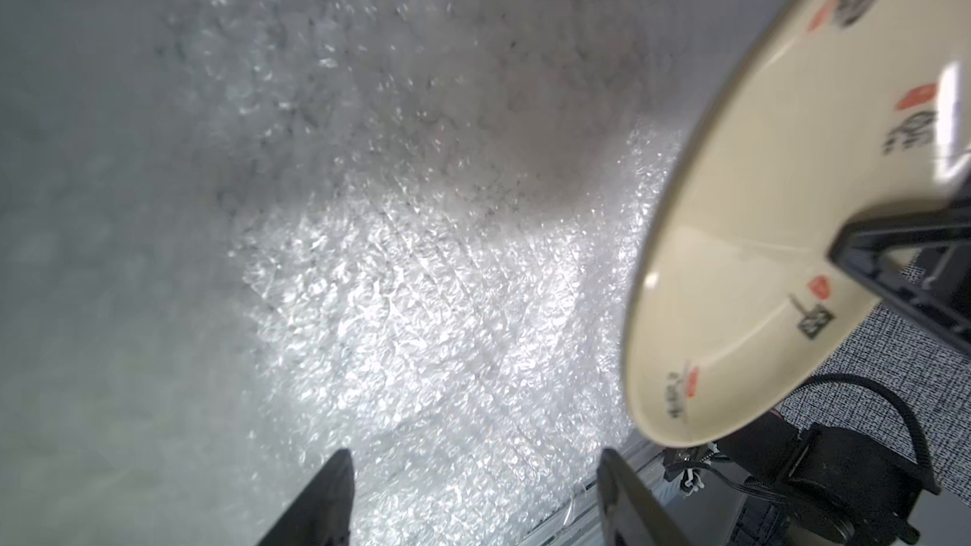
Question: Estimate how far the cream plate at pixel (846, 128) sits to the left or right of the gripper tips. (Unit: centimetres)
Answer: right by 11.3

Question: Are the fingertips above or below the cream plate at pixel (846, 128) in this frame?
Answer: Below.

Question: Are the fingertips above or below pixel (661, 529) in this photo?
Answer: Above.

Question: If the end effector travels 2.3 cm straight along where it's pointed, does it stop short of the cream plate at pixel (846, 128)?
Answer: Yes.

